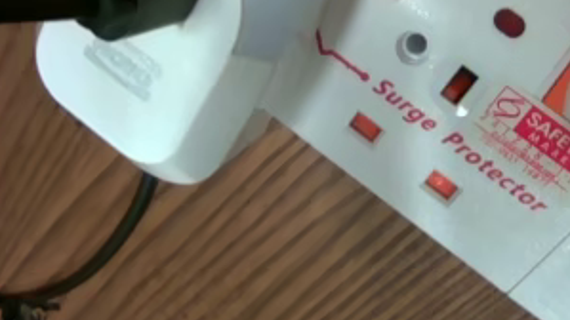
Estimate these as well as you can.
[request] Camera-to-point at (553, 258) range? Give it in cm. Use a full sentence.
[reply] In this image, the depth of the point at (553, 258) is roughly 13.5 centimeters.
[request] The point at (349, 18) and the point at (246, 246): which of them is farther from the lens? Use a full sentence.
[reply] Between the point at (349, 18) and the point at (246, 246), the object deeper in the scene is the point at (246, 246).
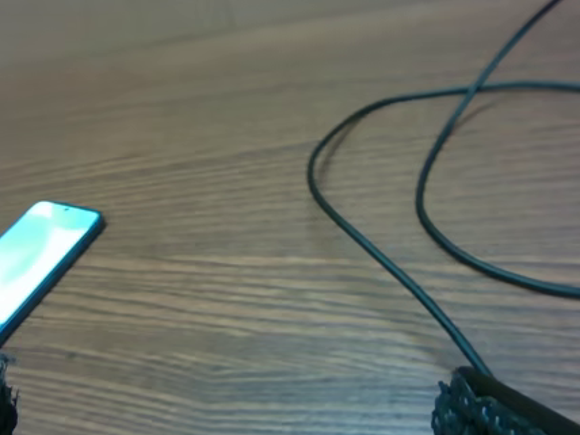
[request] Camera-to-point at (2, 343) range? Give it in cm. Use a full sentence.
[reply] In this image, the depth of the point at (2, 343) is roughly 24.4 centimeters.
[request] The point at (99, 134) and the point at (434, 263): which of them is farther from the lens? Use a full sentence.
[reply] Between the point at (99, 134) and the point at (434, 263), the object deeper in the scene is the point at (99, 134).
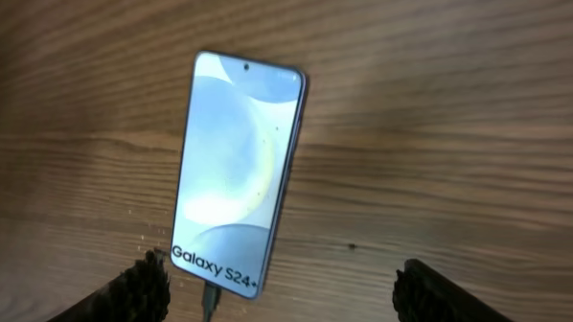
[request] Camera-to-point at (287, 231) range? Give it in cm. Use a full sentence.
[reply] In this image, the depth of the point at (287, 231) is roughly 20.8 centimeters.
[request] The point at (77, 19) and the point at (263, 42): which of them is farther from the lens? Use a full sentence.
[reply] Between the point at (77, 19) and the point at (263, 42), the object deeper in the scene is the point at (77, 19).
